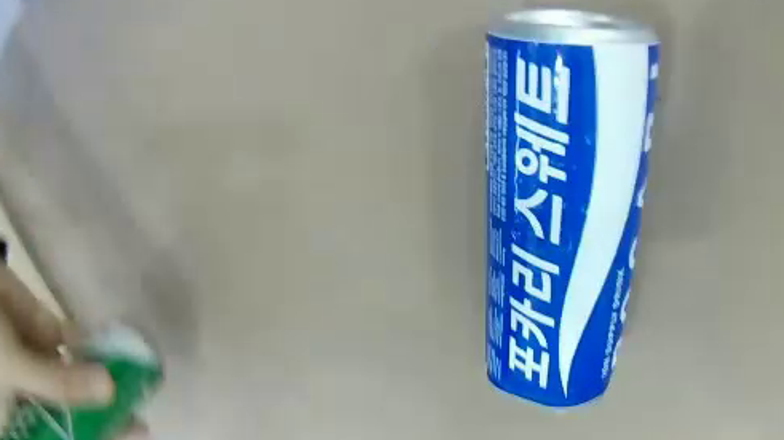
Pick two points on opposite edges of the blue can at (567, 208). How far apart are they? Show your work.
Real size ≈ 4.9 cm
Edges: (487, 208), (641, 208)
Size in pixels = 641 - 487 = 154 px
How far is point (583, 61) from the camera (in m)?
0.141
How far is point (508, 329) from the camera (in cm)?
19.9
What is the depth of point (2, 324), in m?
0.236
